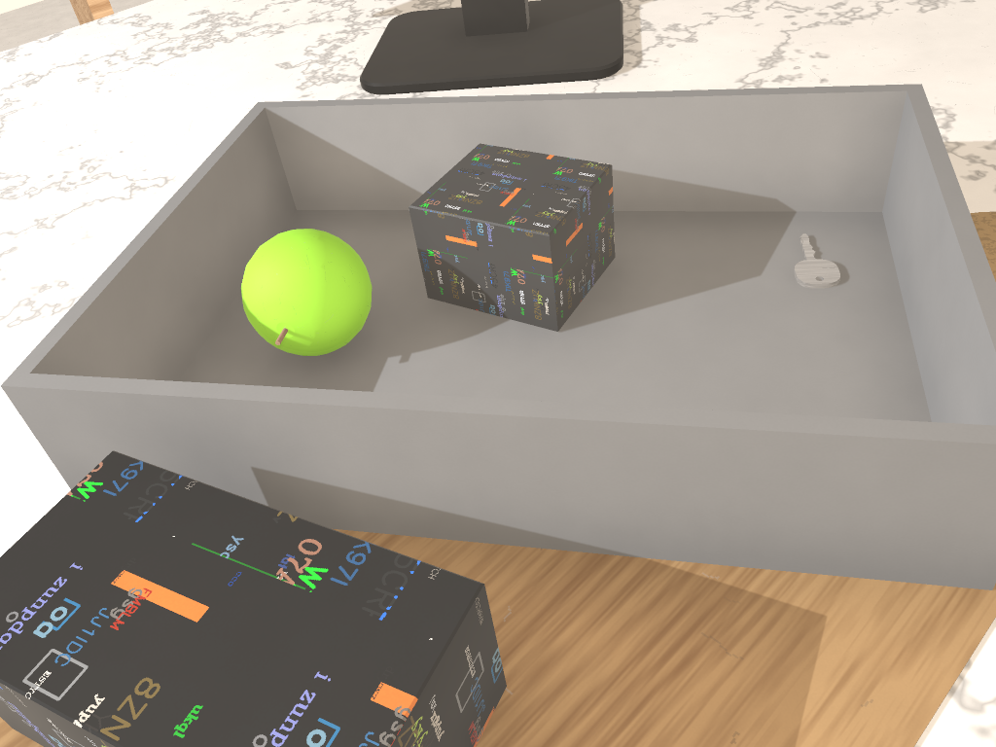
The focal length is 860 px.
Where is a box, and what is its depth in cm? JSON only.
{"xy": [516, 233], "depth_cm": 41.3}
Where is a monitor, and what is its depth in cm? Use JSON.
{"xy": [497, 46], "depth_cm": 73.2}
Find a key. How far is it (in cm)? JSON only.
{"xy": [815, 268], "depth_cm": 45.3}
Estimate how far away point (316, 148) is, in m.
0.536
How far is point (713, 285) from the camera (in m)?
0.457
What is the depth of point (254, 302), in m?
0.416
